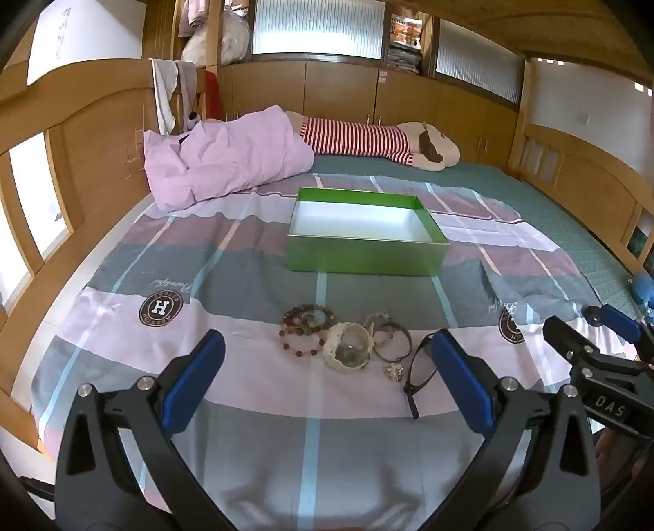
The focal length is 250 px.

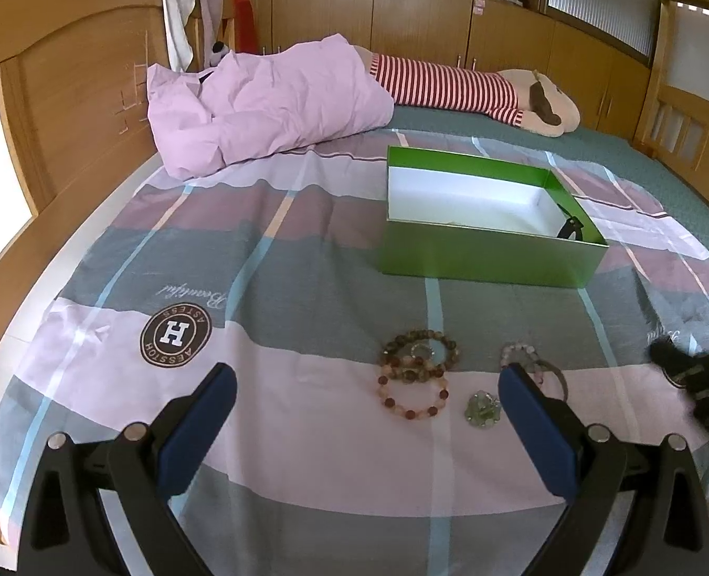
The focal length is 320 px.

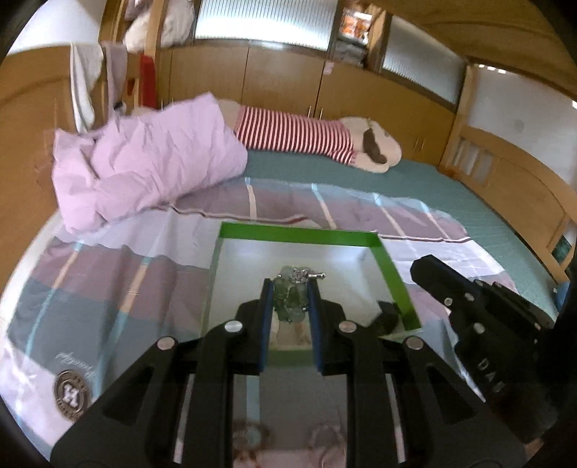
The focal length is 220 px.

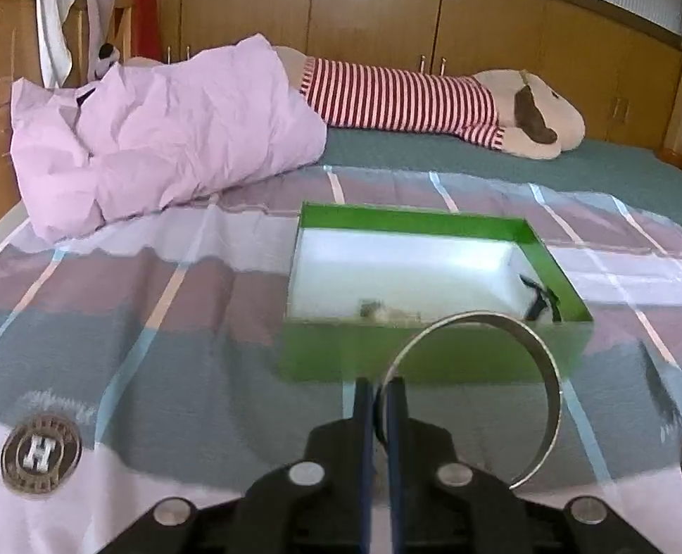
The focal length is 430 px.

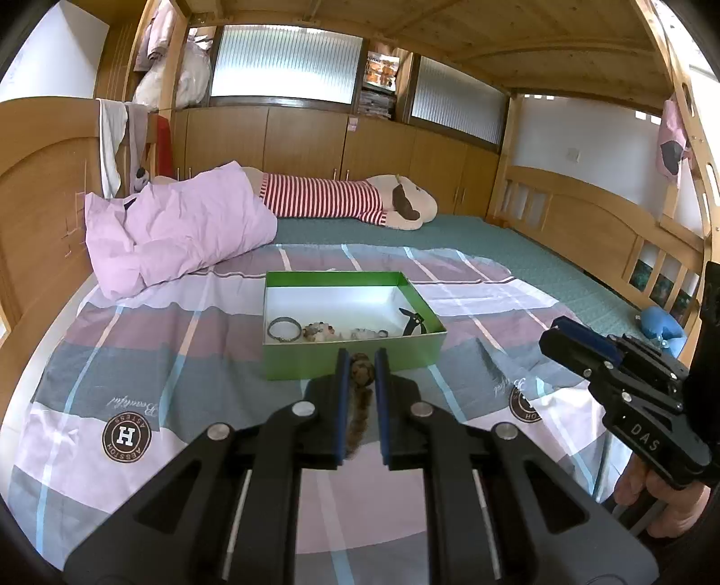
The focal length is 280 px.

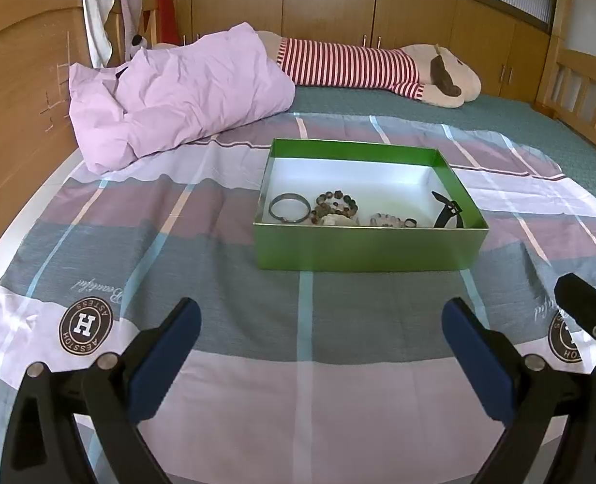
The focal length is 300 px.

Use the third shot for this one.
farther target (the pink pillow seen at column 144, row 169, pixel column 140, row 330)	pink pillow seen at column 144, row 169
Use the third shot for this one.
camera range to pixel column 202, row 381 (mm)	50
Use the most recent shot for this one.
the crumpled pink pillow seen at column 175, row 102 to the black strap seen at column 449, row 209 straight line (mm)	546
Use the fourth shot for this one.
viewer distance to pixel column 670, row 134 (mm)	1296
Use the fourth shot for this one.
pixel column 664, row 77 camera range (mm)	1193
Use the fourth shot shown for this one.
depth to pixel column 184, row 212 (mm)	597
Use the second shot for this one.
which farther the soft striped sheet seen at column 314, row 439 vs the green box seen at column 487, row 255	green box
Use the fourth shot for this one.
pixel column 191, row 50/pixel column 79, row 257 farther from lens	pixel column 191, row 50
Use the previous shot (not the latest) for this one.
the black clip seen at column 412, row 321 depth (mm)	426
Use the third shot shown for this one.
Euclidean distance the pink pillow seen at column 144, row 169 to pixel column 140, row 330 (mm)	347
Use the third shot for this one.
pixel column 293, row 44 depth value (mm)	845
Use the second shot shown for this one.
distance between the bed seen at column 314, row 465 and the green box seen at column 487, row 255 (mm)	260
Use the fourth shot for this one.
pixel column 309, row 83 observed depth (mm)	978
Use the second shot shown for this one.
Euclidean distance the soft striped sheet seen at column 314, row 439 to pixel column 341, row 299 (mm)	144
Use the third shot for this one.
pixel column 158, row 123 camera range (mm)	472
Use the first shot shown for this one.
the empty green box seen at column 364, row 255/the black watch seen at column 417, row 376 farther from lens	empty green box
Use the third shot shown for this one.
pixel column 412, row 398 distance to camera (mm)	45
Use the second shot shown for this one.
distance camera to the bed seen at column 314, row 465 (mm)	208
